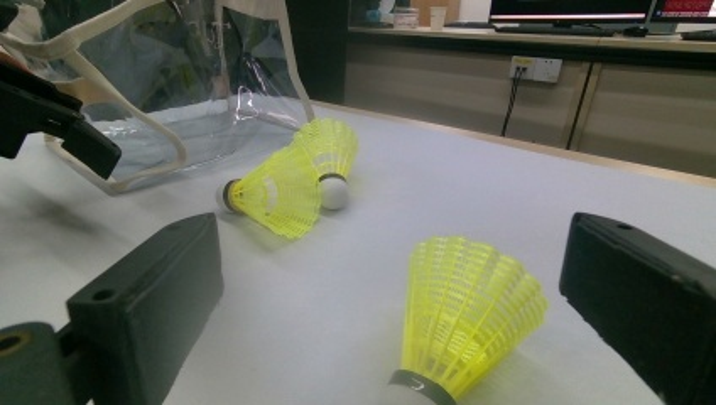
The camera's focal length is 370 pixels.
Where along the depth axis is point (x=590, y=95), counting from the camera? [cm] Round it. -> 118 cm
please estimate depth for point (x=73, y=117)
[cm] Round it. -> 25 cm
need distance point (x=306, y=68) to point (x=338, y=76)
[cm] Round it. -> 16 cm
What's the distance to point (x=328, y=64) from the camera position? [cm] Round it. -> 143 cm
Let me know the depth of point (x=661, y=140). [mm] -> 1107 mm
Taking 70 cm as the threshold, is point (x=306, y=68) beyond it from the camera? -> yes
